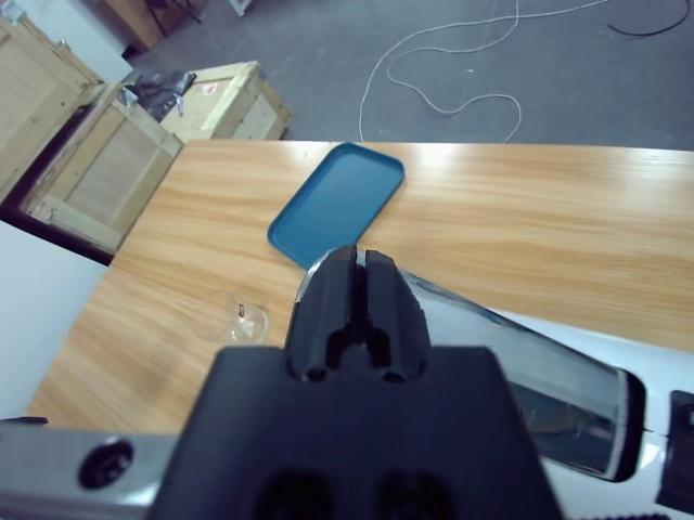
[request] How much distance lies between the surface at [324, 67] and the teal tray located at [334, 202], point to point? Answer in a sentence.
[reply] The distance of the surface at [324, 67] from the teal tray located at [334, 202] is about 76.2 inches.
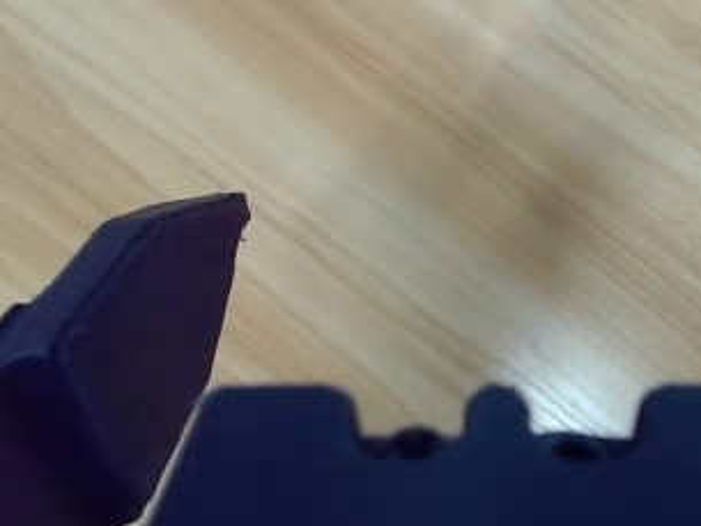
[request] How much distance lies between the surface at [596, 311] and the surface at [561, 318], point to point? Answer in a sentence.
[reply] The distance of the surface at [596, 311] from the surface at [561, 318] is about 0.6 inches.
